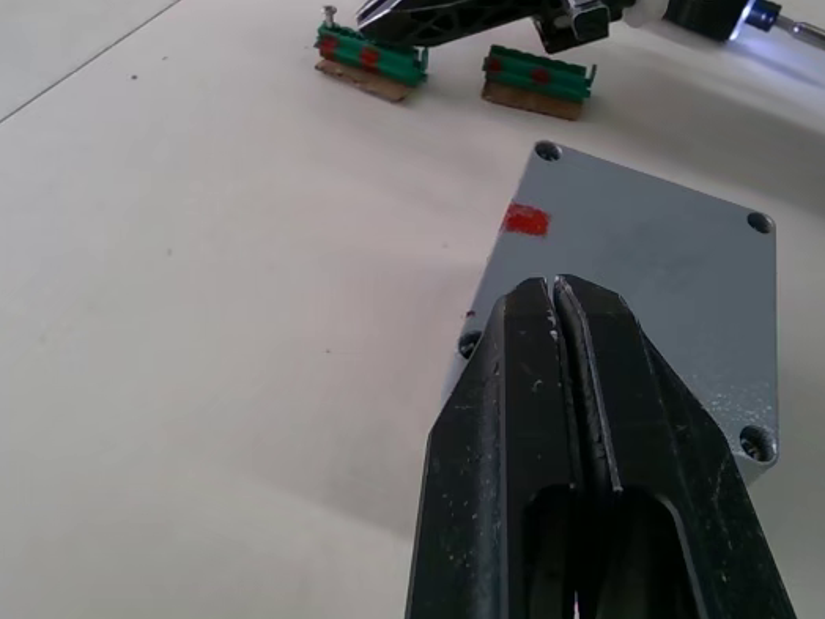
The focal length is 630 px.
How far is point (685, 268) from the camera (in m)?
0.15
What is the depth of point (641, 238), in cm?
15.8
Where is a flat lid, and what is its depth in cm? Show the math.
Location: (649, 265)
Edge pixels: (496, 235), (776, 356)
Span in the image = sqrt((776 - 496)^2 + (356 - 235)^2) = 305 px
Real span: about 7.1 cm
Distance from the camera = focal length * real span / span in the image = 630 * 7.1 / 305 = 14.7 cm
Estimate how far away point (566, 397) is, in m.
0.07
